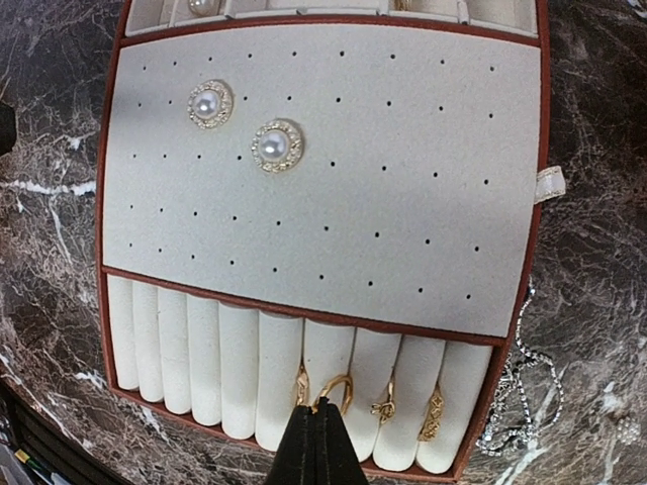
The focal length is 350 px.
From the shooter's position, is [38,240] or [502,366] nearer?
[502,366]

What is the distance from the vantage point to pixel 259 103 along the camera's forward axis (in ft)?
0.320

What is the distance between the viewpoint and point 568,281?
104 mm

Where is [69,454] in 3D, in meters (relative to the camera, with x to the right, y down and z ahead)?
(-0.200, 0.172, 0.197)

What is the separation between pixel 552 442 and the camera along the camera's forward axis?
11.3cm

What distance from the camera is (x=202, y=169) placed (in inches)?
4.13

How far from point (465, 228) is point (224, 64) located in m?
0.088

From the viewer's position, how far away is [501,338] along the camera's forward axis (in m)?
0.091

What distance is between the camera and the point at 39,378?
18.7cm

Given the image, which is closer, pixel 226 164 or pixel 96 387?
pixel 226 164

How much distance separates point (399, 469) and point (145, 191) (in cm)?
13.6

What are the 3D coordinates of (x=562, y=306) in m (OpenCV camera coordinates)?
(0.094, 0.024, 0.106)

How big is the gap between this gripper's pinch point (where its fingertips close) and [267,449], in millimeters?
39

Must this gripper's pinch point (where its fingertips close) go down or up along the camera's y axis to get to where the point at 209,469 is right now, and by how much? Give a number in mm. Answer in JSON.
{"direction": "down", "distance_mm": 72}

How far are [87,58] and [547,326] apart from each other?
0.807 feet

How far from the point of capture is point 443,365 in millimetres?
98

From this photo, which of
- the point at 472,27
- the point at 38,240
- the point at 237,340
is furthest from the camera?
the point at 38,240

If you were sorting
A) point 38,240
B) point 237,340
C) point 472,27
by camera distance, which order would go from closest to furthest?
point 472,27, point 237,340, point 38,240

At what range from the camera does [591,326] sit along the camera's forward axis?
104mm

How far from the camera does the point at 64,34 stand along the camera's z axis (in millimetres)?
139

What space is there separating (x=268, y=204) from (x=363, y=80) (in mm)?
46

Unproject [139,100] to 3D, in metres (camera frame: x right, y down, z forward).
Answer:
(-0.063, -0.052, 0.107)

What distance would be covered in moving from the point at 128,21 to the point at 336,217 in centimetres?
11.4

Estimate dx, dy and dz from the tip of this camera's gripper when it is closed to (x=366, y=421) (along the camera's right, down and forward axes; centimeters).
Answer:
(1.7, 0.9, 1.3)

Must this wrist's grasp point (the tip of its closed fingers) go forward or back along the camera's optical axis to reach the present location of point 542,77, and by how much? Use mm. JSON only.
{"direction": "back", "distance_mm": 17}

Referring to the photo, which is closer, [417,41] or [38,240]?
[417,41]
